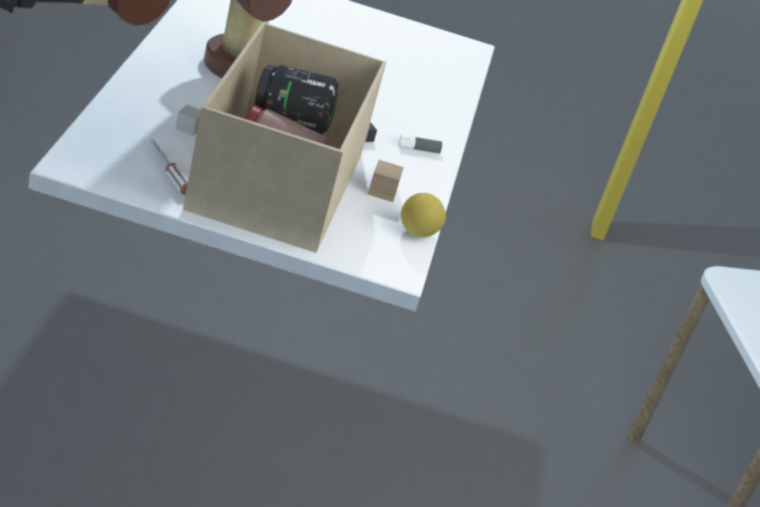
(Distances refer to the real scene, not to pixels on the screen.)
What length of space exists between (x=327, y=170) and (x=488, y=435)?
1.115 metres

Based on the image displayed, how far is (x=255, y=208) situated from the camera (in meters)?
1.840

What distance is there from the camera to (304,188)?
1807 mm

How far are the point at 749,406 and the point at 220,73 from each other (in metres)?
1.547

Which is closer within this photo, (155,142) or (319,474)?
(155,142)

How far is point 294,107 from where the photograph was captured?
6.252 ft

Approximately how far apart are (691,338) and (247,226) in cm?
166.1

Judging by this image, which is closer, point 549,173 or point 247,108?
point 247,108

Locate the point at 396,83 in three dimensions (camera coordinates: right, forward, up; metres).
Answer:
(0.029, 2.331, 0.301)

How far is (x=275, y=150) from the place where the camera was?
1784mm

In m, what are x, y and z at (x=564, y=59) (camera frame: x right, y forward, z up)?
(0.605, 4.327, 0.639)

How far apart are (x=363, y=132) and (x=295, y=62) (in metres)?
0.156

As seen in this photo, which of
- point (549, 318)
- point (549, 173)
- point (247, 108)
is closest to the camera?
point (247, 108)

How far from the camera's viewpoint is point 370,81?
2029 mm

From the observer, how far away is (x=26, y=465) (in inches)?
93.45

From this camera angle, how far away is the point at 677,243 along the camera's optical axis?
3549mm

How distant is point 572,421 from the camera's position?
2843 mm
